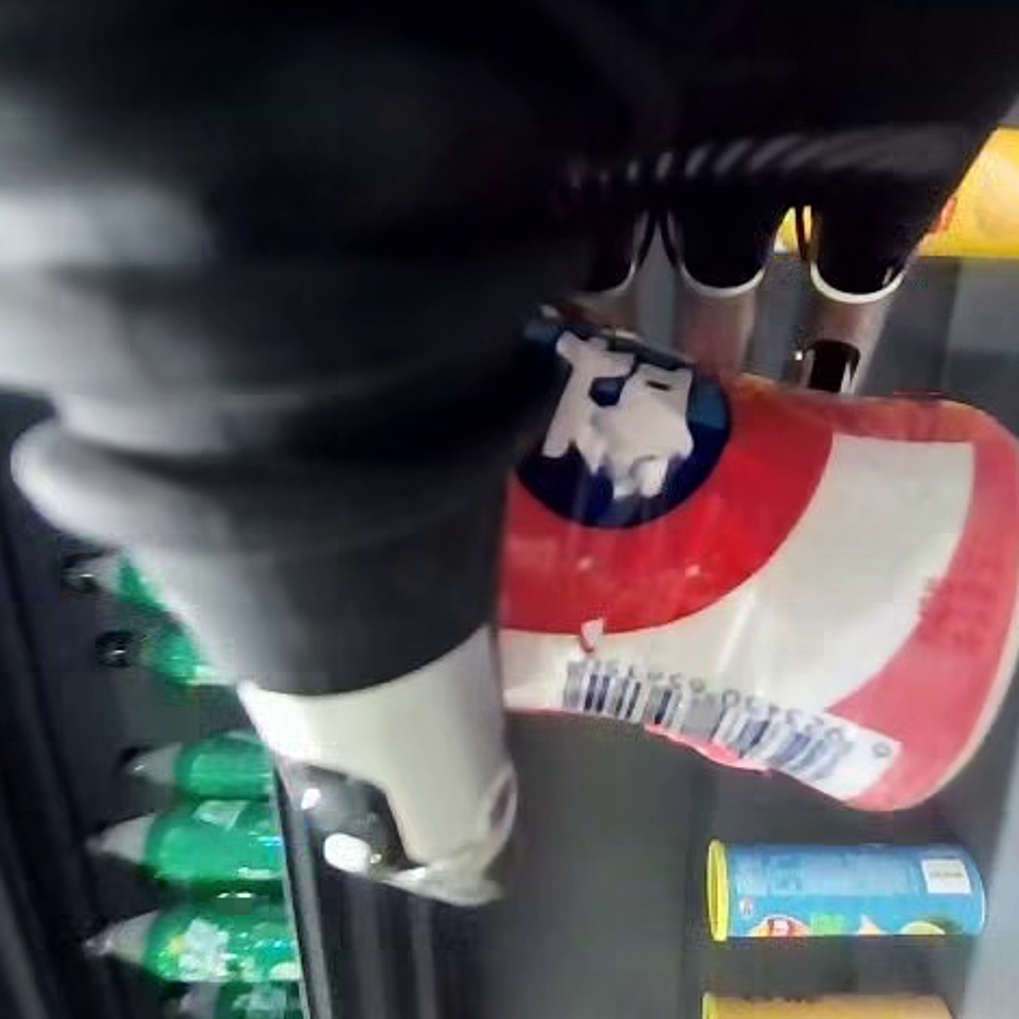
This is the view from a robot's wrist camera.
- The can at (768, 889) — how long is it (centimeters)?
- 20.8 centimeters.
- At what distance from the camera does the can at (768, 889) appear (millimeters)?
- 506 millimeters.
